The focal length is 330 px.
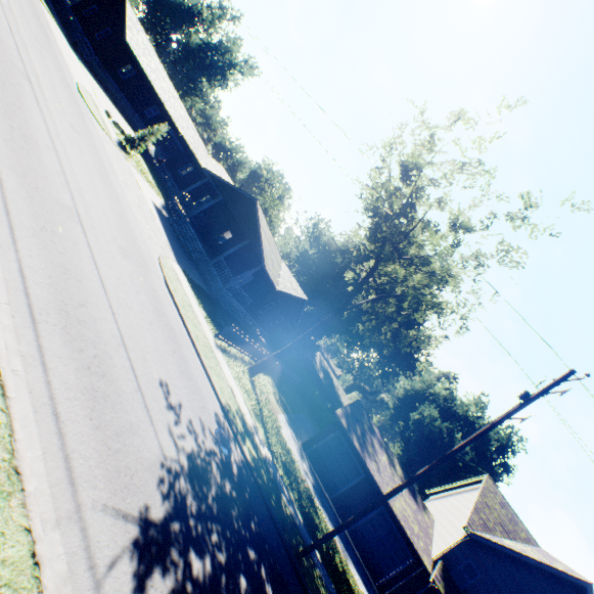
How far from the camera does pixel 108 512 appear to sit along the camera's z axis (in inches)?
211

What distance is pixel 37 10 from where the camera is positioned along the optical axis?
22.8 metres

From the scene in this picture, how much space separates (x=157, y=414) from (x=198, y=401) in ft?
9.73

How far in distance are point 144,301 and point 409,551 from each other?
23042 millimetres

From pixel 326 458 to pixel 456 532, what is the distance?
9.75 metres

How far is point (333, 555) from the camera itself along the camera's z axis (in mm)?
15986

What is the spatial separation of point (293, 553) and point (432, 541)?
57.3 feet

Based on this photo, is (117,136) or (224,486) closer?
(224,486)

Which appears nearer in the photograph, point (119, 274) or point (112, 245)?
point (119, 274)

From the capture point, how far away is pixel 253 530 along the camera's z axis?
31.8 feet

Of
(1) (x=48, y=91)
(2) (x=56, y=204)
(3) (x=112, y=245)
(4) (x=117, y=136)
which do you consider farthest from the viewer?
(4) (x=117, y=136)

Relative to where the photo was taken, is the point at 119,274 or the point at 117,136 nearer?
the point at 119,274

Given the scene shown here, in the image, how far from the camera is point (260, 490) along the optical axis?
38.9 ft

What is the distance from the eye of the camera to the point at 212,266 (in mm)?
25039

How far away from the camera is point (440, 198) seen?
18736 mm

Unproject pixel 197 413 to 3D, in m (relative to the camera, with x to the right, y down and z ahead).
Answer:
(-3.17, 3.70, 10.59)

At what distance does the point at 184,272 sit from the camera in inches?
792

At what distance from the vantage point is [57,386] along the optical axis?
19.0ft

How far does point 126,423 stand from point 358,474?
68.6 feet

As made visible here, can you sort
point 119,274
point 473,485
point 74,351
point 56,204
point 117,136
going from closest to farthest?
1. point 74,351
2. point 56,204
3. point 119,274
4. point 117,136
5. point 473,485

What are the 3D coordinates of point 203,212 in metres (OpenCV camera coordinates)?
(-9.43, -8.64, 33.05)

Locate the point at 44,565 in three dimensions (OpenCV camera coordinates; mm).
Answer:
(-2959, 3142, 3952)

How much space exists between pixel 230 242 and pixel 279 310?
328 inches
